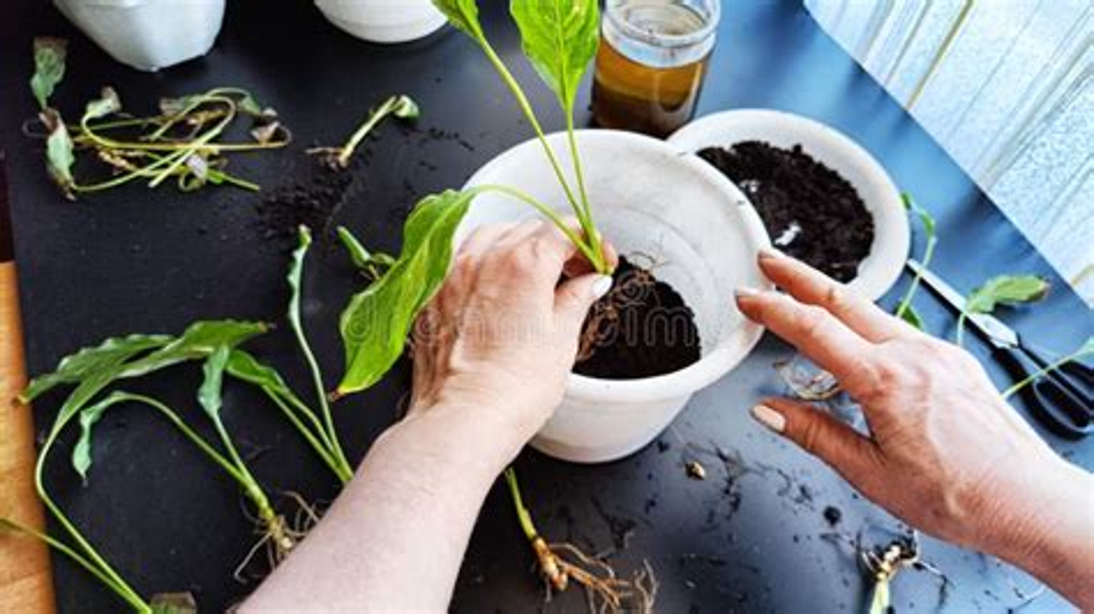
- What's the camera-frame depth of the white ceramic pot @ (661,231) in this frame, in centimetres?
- approx. 70.0 centimeters
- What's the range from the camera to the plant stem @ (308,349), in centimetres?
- approx. 71.4 centimeters
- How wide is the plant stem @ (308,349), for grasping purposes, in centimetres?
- approx. 0.6 centimeters
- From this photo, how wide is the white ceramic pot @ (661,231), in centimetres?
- approx. 16.8 centimeters
